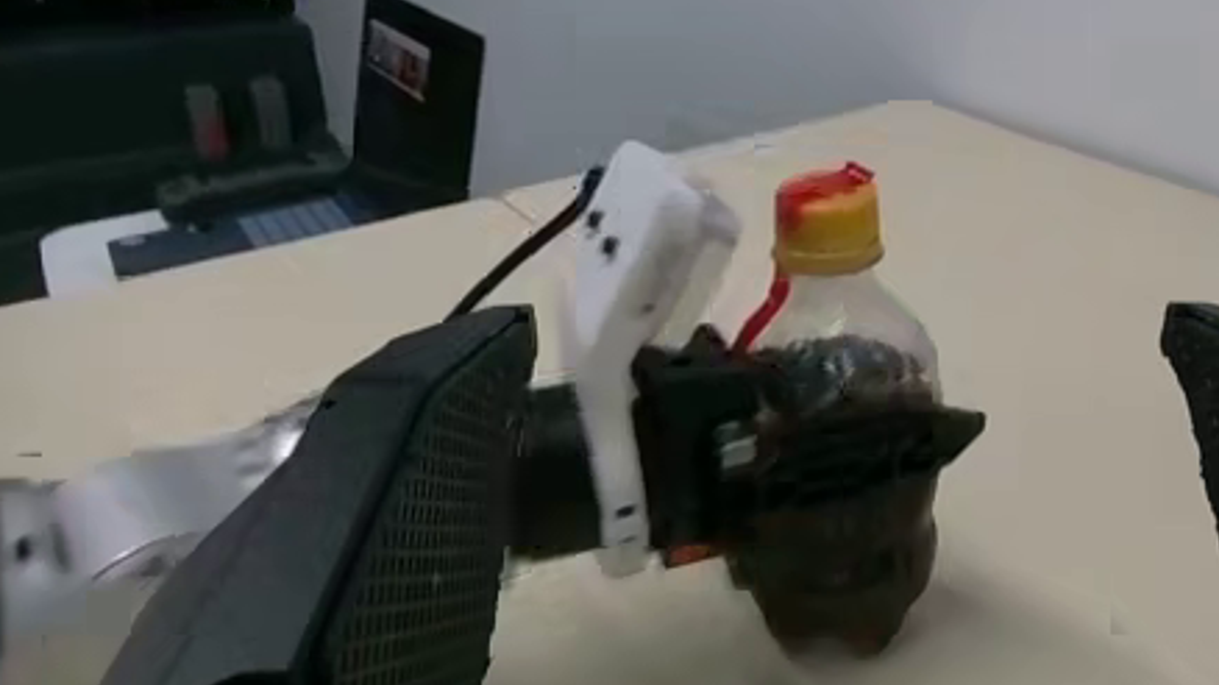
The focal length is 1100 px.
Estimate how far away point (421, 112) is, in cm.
96.3
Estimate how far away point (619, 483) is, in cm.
28.8
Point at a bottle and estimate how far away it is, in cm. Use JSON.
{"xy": [839, 575], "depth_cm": 32.6}
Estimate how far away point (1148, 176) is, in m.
0.782
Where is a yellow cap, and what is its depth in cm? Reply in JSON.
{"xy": [825, 213], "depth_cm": 32.7}
